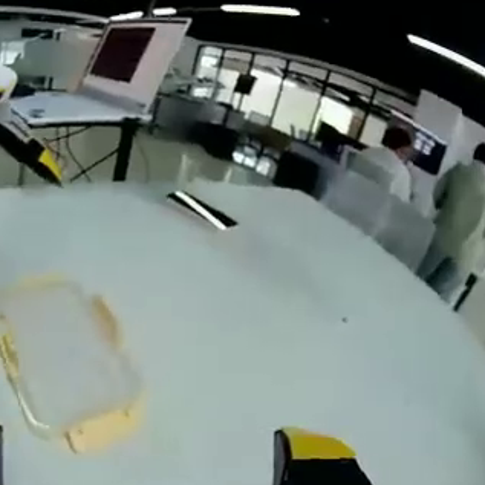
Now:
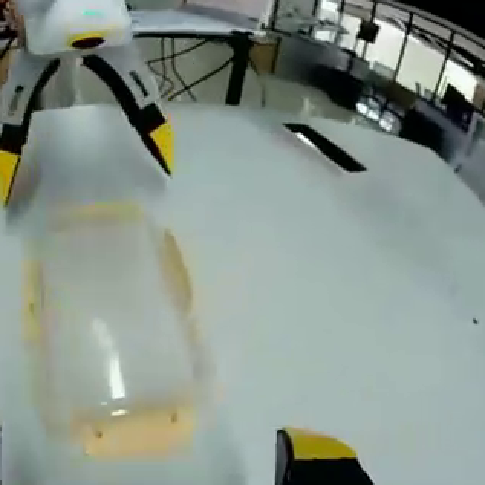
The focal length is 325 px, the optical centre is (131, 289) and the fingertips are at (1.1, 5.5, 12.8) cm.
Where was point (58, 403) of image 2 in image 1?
[39, 418]
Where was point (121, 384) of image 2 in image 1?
[82, 399]
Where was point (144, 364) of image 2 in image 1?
[95, 385]
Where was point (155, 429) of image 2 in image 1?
[112, 423]
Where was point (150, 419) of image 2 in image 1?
[107, 417]
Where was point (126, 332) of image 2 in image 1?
[76, 365]
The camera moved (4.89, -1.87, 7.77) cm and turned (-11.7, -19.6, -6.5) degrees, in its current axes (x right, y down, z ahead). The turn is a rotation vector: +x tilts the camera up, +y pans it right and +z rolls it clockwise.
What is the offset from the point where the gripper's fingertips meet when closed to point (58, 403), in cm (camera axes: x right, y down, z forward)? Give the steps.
Match in image 1: (39, 418)
Lens distortion: too large to triangulate
Estimated depth ≈ 17.6 cm
Right of the camera ≈ -4.2 cm
Down from the camera ≈ 6.5 cm
From the fingertips = (right, down, depth) - fingertips = (-4.2, 6.5, 17.6) - (1.1, 5.5, 12.8) = (-5.3, 1.0, 4.8) cm
Between the fingers? no
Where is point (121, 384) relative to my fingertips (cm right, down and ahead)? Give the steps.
Match in image 1: (82, 399)
Lens distortion: small
Without the rotation = (82, 399) rotated by (11.7, 19.6, 6.5) degrees = (186, 329)
Shift in x = 186 - 121 = 65 px
Pixels from centre = 186 - 131 = 55 px
Depth = (focal length * move right - pixels from centre * move ahead) / shift = (325 * 4.89 - 55 * 7.77) / 65 = (1589.25 - 427.35) / 65 = 1161.9 / 65 = 17.9 cm
Right of the camera ≈ -0.5 cm
Down from the camera ≈ 5.4 cm
From the fingertips = (right, down, depth) - fingertips = (-0.5, 5.4, 17.9) - (1.1, 5.5, 12.8) = (-1.6, -0.1, 5.1) cm
Between the fingers? no
